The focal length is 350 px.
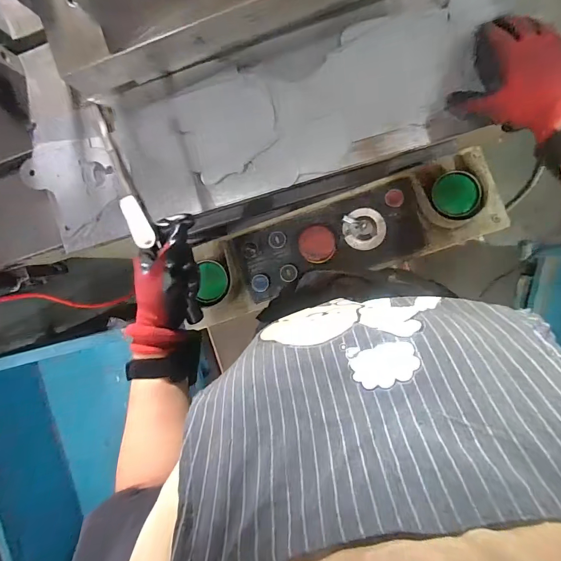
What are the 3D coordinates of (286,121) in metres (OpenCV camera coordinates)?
(0.008, -0.223, 0.492)

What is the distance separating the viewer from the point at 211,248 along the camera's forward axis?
0.60 metres

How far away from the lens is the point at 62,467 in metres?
1.58

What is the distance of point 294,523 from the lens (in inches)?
7.32

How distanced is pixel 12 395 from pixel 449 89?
170.8cm

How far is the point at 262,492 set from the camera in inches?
8.03

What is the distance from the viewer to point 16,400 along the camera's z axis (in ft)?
4.55

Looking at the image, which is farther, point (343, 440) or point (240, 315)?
point (240, 315)

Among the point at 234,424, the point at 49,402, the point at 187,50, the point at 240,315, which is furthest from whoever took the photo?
the point at 49,402

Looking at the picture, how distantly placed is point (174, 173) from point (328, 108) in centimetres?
24.1

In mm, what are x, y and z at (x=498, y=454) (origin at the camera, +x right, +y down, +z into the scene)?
(116, 92, 186)

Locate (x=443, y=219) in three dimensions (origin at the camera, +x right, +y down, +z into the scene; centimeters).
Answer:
(25.3, -9.5, 54.3)

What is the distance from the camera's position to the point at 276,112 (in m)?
0.49

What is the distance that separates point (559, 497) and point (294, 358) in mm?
160

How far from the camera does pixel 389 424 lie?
8.50 inches

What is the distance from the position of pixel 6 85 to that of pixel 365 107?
0.54 m

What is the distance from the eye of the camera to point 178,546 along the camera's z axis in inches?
7.29

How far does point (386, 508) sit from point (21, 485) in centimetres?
184.8

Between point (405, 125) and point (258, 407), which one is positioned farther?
point (405, 125)

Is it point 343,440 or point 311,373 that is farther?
point 311,373

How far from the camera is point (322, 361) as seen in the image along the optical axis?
25.4 centimetres

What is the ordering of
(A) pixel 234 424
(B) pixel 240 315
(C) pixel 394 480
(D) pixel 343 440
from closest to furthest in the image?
(C) pixel 394 480 < (D) pixel 343 440 < (A) pixel 234 424 < (B) pixel 240 315

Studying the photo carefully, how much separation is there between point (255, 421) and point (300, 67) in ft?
1.51
